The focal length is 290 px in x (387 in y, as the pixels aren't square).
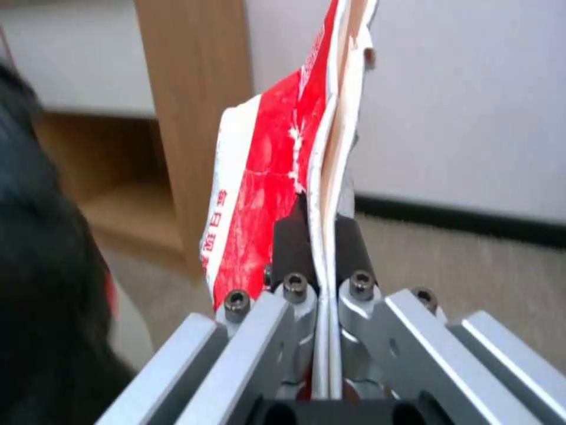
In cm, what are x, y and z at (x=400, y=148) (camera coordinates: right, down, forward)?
(27.7, -11.4, 67.8)

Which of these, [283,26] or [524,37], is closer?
[524,37]

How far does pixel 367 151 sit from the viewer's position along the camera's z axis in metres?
0.710

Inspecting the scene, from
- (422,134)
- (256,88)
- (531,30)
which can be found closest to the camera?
(531,30)

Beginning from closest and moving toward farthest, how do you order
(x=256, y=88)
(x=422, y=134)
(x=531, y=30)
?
(x=531, y=30), (x=422, y=134), (x=256, y=88)

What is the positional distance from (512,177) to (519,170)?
0.016 meters

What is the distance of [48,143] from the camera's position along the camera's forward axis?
26.12 inches

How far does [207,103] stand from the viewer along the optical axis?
23.83 inches

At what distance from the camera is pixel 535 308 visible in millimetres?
517

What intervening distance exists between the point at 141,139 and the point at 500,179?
0.961 m

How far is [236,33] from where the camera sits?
678 mm

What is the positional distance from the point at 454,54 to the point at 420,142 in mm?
147

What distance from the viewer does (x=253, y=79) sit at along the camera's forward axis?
2.512ft

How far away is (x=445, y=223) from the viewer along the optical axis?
687 mm

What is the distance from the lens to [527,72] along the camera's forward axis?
1.779 ft

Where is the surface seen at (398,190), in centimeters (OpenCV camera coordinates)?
(28.5, -4.1, 71.2)

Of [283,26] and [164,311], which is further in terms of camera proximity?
[283,26]

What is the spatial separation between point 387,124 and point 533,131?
0.276 m

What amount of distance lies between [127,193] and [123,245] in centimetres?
15.2

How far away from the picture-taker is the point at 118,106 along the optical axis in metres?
0.525

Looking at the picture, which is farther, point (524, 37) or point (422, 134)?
point (422, 134)

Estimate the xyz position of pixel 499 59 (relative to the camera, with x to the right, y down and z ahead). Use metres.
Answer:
(0.418, -0.222, 0.552)

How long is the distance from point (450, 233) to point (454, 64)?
0.290 meters
